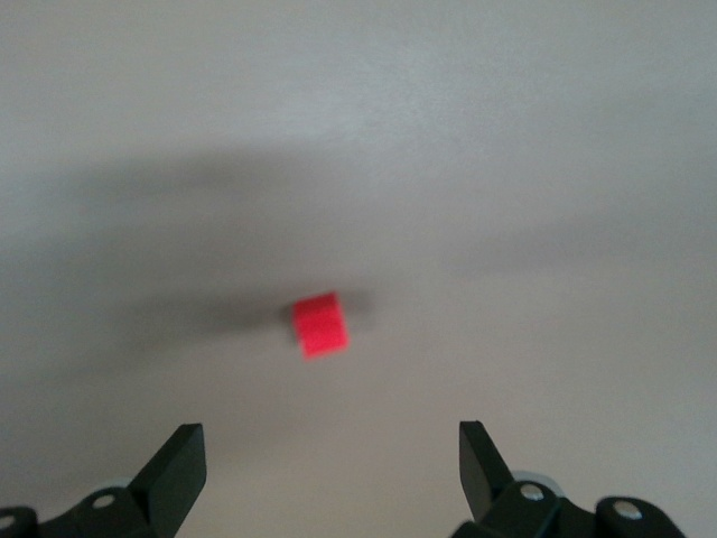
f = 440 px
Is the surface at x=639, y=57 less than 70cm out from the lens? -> Yes.
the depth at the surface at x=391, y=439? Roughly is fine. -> Looks like 40cm.
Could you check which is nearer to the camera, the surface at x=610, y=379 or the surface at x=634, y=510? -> It's the surface at x=634, y=510.
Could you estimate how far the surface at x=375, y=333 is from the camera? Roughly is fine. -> Estimated at 37cm.
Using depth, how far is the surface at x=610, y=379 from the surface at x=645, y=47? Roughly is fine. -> Best guess: 29cm.
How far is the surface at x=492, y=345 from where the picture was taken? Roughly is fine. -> Roughly 39cm from the viewpoint.
